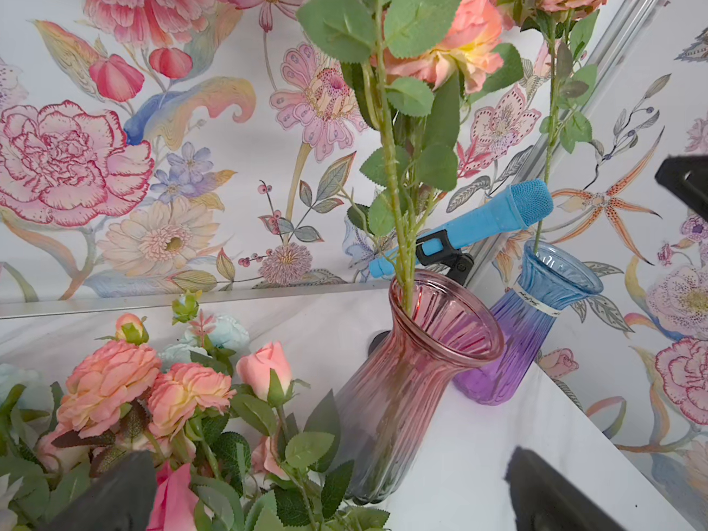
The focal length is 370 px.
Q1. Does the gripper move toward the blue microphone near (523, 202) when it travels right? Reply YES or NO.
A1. YES

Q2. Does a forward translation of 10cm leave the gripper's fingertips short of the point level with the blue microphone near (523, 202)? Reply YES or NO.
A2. YES

